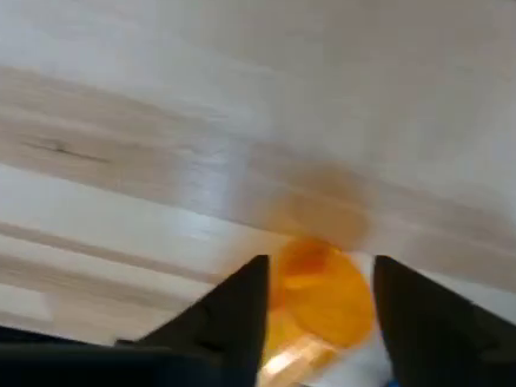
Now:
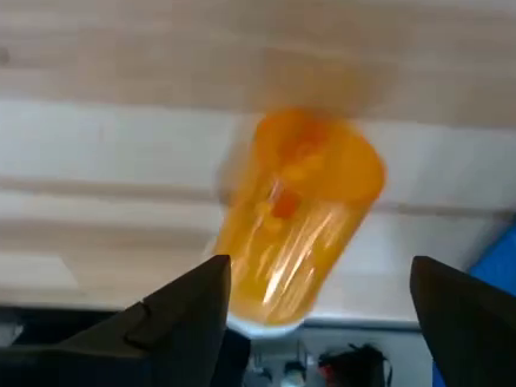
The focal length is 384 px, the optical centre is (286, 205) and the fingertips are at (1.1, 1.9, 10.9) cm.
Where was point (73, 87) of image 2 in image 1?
[117, 182]
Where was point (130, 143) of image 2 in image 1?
[148, 228]
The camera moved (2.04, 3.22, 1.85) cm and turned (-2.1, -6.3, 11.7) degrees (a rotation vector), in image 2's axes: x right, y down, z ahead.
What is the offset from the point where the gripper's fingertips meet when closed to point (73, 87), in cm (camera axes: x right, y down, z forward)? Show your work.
In image 1: (117, 182)
Lens distortion: small
Without the rotation = (117, 182) rotated by (2.1, 6.3, -11.7) degrees = (162, 198)
Disparity in y = 198 - 87 = 111 px
Pixels from centre = 198 - 205 = -7 px
Depth = (focal length × move down - pixels from centre × move ahead) / disparity = (384 × 3.22 - (-7) × 1.85) / 111 = (1236.48 - (-12.95)) / 111 = 1249.43 / 111 = 11.3 cm
Right of the camera = (x - centre x) × depth / focal length = (73 - 286) × 11.3 / 384 = -6.3 cm
Down from the camera = (y - centre y) × depth / focal length = (87 - 205) × 11.3 / 384 = -3.5 cm
From the fingertips = (right, down, depth) - fingertips = (-6.3, -3.5, 11.3) - (1.1, 1.9, 10.9) = (-7.4, -5.4, 0.4) cm
Would the fingertips close on that exact spot? no
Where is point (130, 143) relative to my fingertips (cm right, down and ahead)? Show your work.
In image 1: (148, 228)
Lens distortion: small
Without the rotation = (148, 228) rotated by (2.1, 6.3, -11.7) degrees = (200, 236)
Disparity in y = 236 - 143 = 93 px
Pixels from centre = 236 - 205 = 31 px
Depth = (focal length × move down - pixels from centre × move ahead) / disparity = (384 × 3.22 - 31 × 1.85) / 93 = (1236.48 - 57.35) / 93 = 1179.13 / 93 = 12.7 cm
Right of the camera = (x - centre x) × depth / focal length = (130 - 286) × 12.7 / 384 = -5.2 cm
Down from the camera = (y - centre y) × depth / focal length = (143 - 205) × 12.7 / 384 = -2.1 cm
From the fingertips = (right, down, depth) - fingertips = (-5.2, -2.1, 12.7) - (1.1, 1.9, 10.9) = (-6.3, -4.0, 1.8) cm
Would the fingertips close on that exact spot? no
